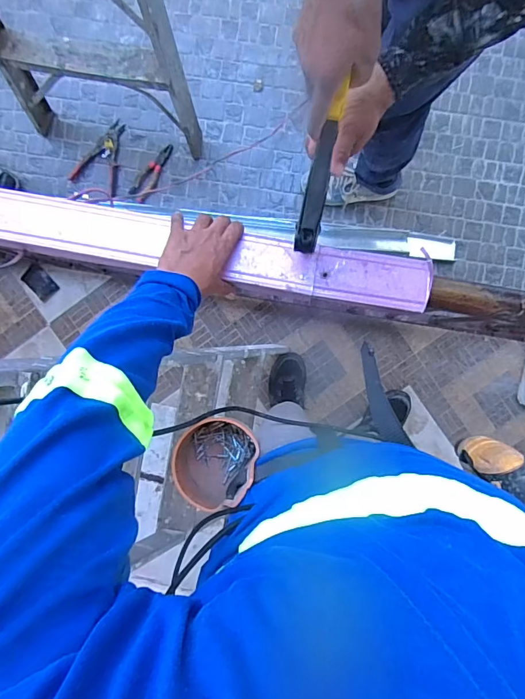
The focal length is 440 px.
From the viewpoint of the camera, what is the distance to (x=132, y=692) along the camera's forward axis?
0.534 ft

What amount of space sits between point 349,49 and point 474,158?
1173mm

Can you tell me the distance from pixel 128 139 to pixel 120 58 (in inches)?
12.68

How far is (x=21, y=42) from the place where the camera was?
1.117m

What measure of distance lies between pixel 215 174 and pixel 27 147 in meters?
0.623

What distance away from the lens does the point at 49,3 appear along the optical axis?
4.607 feet

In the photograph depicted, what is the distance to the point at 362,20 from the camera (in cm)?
38.3

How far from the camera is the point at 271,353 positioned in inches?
51.69

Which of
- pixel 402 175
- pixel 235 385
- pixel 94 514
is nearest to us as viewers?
pixel 94 514

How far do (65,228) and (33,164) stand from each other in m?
1.034

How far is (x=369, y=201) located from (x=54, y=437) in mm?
1278

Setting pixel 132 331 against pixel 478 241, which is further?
pixel 478 241

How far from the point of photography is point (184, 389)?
0.970 m

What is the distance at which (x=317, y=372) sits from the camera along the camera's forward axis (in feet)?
4.676

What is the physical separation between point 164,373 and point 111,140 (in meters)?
0.751

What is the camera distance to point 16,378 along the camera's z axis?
20.26 inches

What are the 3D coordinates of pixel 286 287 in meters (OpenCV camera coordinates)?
(0.033, -0.086, 0.618)

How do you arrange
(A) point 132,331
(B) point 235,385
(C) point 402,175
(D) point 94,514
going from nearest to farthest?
(D) point 94,514, (A) point 132,331, (B) point 235,385, (C) point 402,175

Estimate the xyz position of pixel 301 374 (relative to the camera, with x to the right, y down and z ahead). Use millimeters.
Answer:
(123, 78, 1393)

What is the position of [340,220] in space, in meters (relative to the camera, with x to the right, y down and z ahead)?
(0.242, -0.401, 1.381)

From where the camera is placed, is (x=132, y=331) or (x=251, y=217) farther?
(x=251, y=217)

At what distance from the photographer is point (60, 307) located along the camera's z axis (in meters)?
1.467

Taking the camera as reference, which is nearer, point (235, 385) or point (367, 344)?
point (235, 385)
